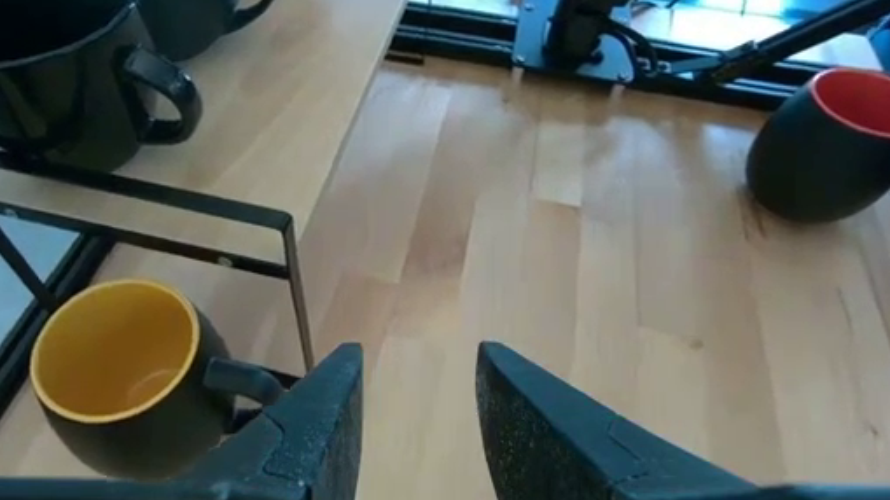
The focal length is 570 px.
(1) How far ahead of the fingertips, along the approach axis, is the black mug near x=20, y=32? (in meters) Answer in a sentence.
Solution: The forward offset of the black mug near x=20, y=32 from the gripper's fingertips along the gripper's axis is 0.22 m.
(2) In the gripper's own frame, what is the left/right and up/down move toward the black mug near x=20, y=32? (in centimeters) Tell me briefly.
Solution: Go 19 cm to the left and 7 cm up.
